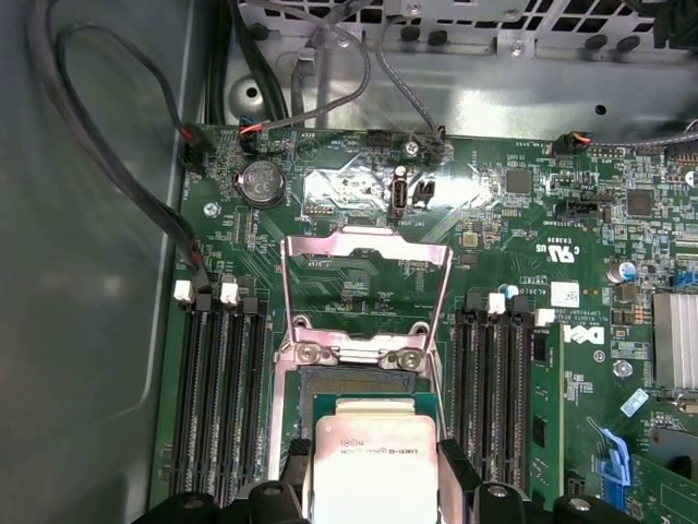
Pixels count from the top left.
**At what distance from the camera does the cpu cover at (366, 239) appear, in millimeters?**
The depth is 153 mm.

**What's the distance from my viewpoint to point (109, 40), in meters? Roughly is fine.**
Looks like 0.15 m.

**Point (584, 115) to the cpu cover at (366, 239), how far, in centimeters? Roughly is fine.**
Around 16 cm.

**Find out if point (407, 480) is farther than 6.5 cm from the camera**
yes

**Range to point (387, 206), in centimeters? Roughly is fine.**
It's 21 cm away.

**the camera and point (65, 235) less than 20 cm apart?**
yes

